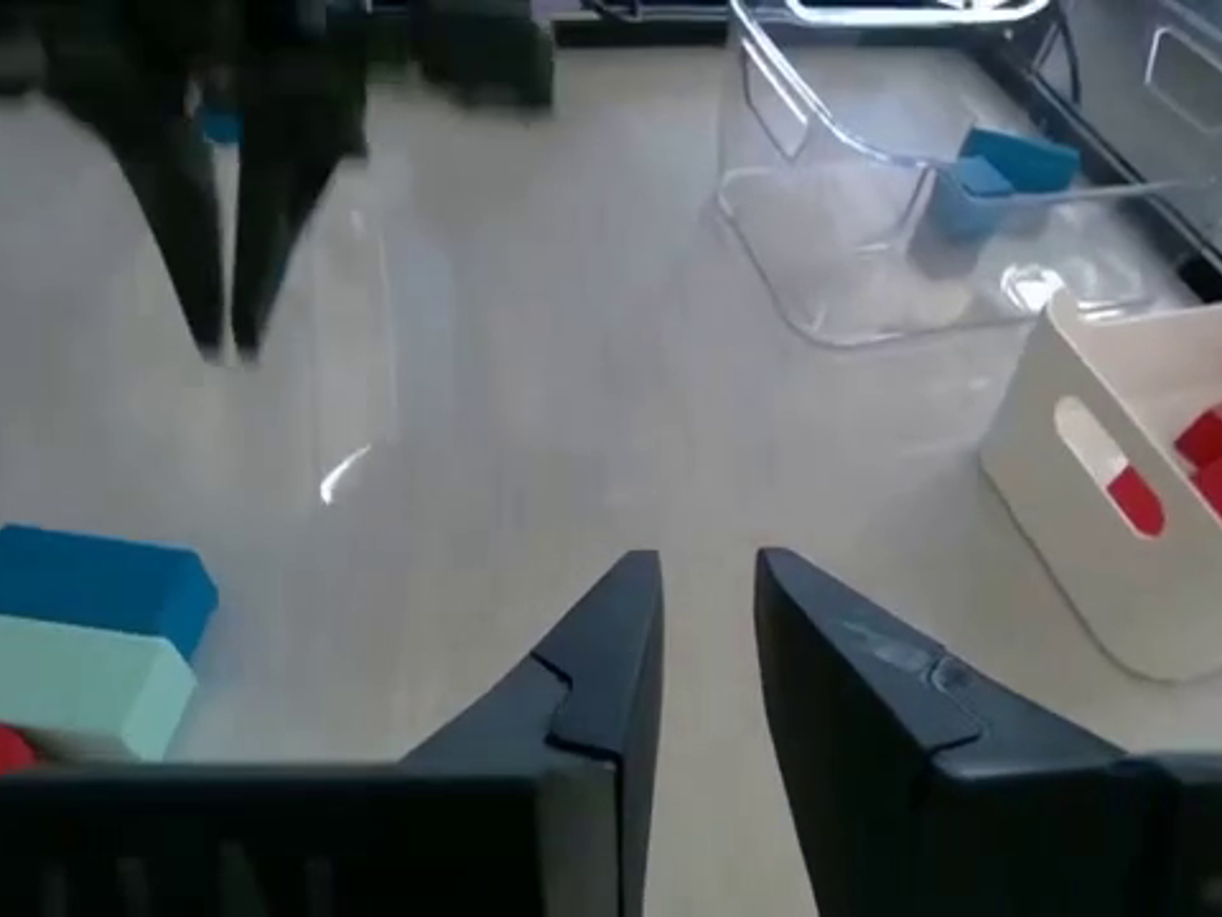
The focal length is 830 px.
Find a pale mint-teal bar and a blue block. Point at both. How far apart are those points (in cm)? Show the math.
Pale mint-teal bar: at (87, 686), depth ≈ 22.8 cm
Blue block: at (59, 576), depth ≈ 24.8 cm
Gap across the image ≈ 3.5 cm
Depth gap = 24.8 − 22.8 = 2.0 cm
Straight-line distance = √(gap across the image² + depth gap²) = √(3.5² + 2.0²) = 4.0 cm
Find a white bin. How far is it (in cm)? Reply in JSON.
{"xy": [1197, 599], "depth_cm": 26.2}
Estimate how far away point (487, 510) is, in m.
0.313
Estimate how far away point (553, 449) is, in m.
0.334
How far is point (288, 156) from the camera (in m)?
0.237
